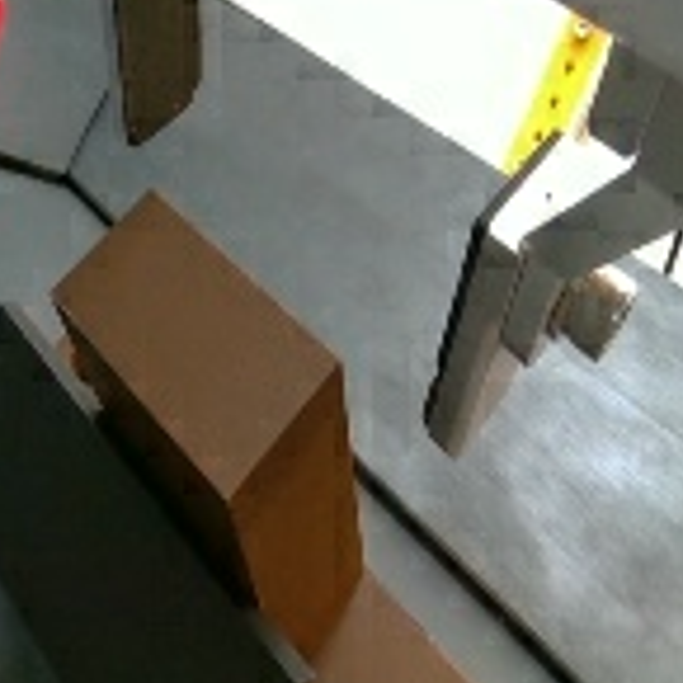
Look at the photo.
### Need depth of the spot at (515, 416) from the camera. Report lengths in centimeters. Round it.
41

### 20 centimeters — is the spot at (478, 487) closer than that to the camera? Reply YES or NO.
NO

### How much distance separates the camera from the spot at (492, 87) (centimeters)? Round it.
64

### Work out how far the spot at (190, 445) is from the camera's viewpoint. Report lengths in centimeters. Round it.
13

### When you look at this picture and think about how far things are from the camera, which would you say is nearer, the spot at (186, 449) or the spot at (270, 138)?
spot at (186, 449)

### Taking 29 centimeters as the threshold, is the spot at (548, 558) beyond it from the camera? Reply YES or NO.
YES

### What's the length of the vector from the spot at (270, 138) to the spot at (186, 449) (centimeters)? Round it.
42

